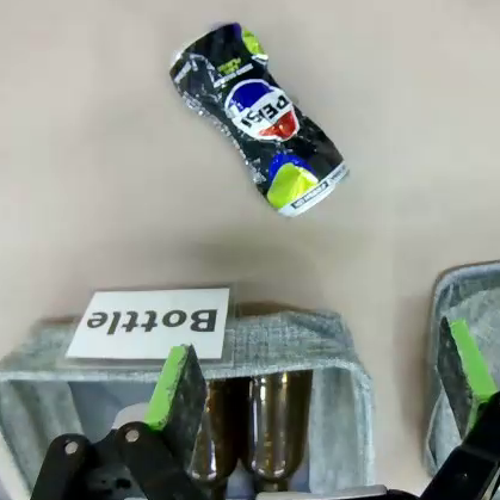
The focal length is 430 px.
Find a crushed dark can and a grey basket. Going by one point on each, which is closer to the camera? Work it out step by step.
Crushed dark can: at (221, 78), depth ~ 25.1 cm
Grey basket: at (32, 400), depth ~ 29.6 cm
Compare the depths: 25.1 < 29.6
Answer: crushed dark can
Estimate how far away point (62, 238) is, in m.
0.309
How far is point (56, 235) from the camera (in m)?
0.308
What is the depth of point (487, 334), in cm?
26.8
